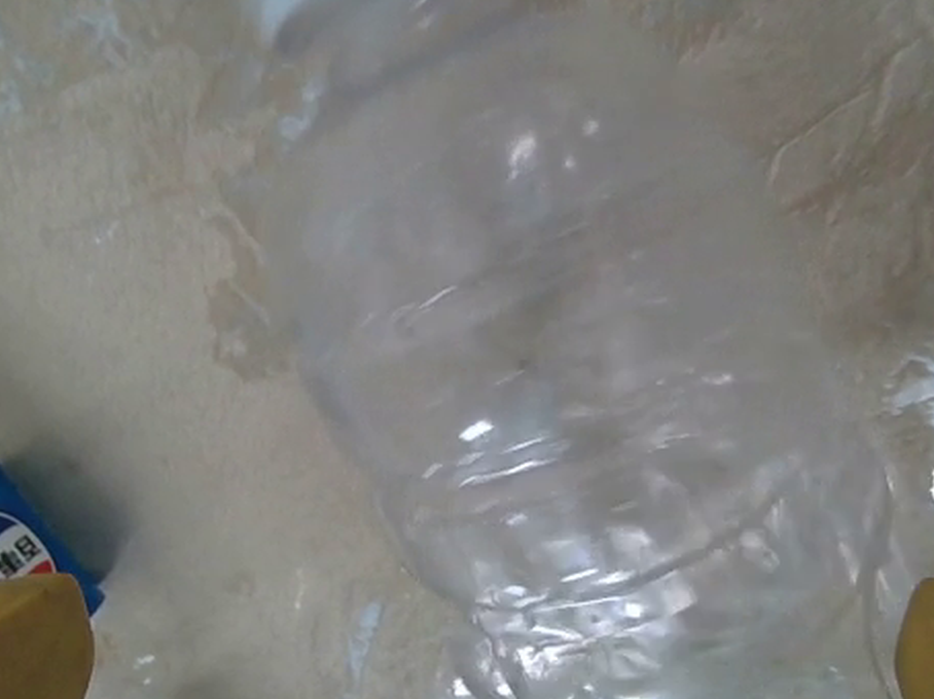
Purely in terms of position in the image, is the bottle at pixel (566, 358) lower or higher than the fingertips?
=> higher
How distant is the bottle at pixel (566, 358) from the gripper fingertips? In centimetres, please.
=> 5.9 centimetres
